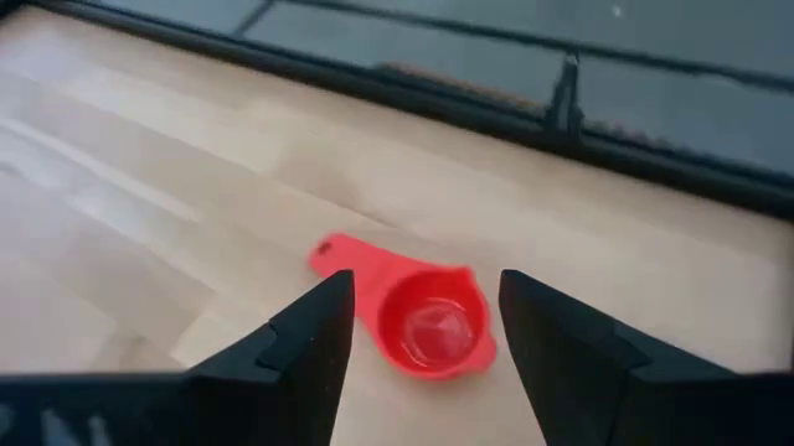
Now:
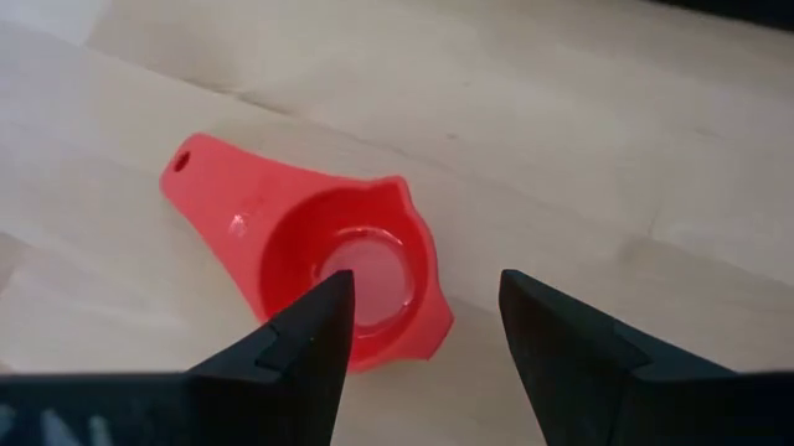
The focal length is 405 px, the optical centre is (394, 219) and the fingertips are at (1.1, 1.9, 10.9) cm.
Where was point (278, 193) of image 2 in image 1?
[388, 271]
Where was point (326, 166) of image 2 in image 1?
[421, 256]
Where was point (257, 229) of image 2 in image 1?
[375, 295]
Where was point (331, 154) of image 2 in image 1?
[424, 251]
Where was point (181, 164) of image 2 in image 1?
[324, 250]
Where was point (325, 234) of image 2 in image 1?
[418, 302]
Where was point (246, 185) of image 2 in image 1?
[367, 265]
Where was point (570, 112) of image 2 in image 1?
[584, 238]
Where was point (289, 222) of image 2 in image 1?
[396, 292]
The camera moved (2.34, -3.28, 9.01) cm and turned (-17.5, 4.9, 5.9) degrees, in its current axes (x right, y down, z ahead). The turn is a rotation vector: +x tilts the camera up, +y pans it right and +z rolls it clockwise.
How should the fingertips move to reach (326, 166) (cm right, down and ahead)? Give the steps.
Match in image 1: (421, 256)
Lens distortion: small
Corrected for the turn = (421, 256) rotated by (17.5, -4.9, -5.9) degrees = (384, 130)
Parallax in x = 384 - 326 = 58 px
Pixels from centre = 384 - 394 = -10 px
Depth = (focal length * move right - pixels from centre * move ahead) / parallax = (405 * 2.34 - (-10) * 9.01) / 58 = (947.7 - (-90.1)) / 58 = 1037.8 / 58 = 17.9 cm
Right of the camera = (x - centre x) * depth / focal length = (326 - 394) * 17.9 / 405 = -3.0 cm
Down from the camera = (y - centre y) * depth / focal length = (166 - 219) * 17.9 / 405 = -2.3 cm
Offset = (right, down, depth) - fingertips = (-3.0, -2.3, 17.9) - (1.1, 1.9, 10.9) = (-4.1, -4.2, 7.0) cm
Between the fingers? no
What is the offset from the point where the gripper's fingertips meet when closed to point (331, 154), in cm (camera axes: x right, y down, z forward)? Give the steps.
Match in image 1: (424, 251)
Lens distortion: small
Corrected for the turn = (424, 251) rotated by (17.5, -4.9, -5.9) degrees = (386, 124)
Parallax in x = 386 - 331 = 55 px
Pixels from centre = 386 - 394 = -8 px
Depth = (focal length * move right - pixels from centre * move ahead) / parallax = (405 * 2.34 - (-8) * 9.01) / 55 = (947.7 - (-72.08)) / 55 = 1019.78 / 55 = 18.5 cm
Right of the camera = (x - centre x) * depth / focal length = (331 - 394) * 18.5 / 405 = -2.9 cm
Down from the camera = (y - centre y) * depth / focal length = (154 - 219) * 18.5 / 405 = -3.0 cm
Offset = (right, down, depth) - fingertips = (-2.9, -3.0, 18.5) - (1.1, 1.9, 10.9) = (-4.0, -4.9, 7.6) cm
Between the fingers? no
